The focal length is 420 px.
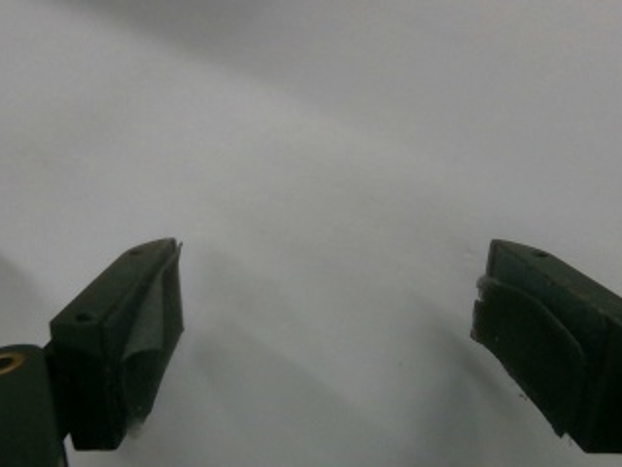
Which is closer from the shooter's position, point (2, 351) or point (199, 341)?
point (2, 351)

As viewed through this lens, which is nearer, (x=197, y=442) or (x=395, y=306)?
(x=197, y=442)

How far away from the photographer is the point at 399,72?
6.86 inches

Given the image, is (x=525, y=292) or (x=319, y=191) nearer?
(x=525, y=292)

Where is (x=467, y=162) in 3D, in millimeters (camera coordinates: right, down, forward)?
(55, -25, 152)

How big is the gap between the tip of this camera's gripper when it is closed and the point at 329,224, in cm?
2.4

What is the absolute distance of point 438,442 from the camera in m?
0.105

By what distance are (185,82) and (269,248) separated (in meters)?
0.082

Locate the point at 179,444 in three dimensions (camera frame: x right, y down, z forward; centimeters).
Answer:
(-3.2, 5.1, 10.0)

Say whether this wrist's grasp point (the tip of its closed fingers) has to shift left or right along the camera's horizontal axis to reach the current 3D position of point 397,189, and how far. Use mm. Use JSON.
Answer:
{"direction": "right", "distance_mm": 25}

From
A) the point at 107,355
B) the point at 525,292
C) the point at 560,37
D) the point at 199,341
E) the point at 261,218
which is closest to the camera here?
the point at 107,355

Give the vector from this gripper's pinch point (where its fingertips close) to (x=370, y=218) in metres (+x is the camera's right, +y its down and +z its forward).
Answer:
(0.015, -0.011, 0.024)

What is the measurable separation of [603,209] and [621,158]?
0.027 m

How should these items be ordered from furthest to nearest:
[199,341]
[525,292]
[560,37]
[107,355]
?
[560,37]
[199,341]
[525,292]
[107,355]

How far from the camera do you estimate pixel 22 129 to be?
0.148m

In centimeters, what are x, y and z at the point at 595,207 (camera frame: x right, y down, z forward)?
(9.5, -0.9, 14.5)

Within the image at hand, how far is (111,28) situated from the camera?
18.0cm

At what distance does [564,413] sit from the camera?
2.83 inches

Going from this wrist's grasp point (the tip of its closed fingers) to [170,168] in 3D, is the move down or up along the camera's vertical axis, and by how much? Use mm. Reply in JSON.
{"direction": "up", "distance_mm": 29}

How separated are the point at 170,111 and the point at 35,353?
115 mm

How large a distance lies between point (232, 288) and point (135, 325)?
53 mm

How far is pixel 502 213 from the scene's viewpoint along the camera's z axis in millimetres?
141

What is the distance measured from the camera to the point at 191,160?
0.475ft

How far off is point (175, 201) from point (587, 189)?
0.458 ft

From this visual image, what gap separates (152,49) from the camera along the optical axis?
17.4 centimetres

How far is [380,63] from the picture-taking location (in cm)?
17.7

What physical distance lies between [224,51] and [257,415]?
0.469 ft
